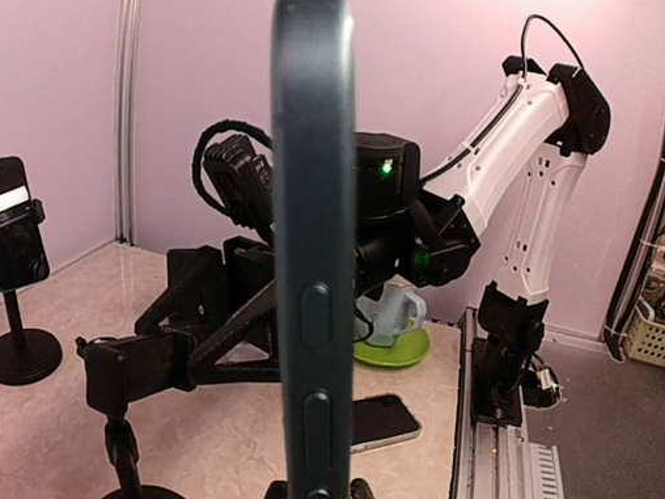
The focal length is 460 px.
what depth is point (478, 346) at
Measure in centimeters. Estimated at 69.4 centimeters.
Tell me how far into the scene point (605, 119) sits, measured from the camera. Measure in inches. I'd estimate 17.3 inches.
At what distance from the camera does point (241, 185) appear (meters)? 0.253 meters from the camera.
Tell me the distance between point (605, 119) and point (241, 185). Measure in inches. 16.3 inches or so.
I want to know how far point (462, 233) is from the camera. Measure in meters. Estimated at 0.388 meters.
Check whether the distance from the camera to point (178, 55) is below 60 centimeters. no
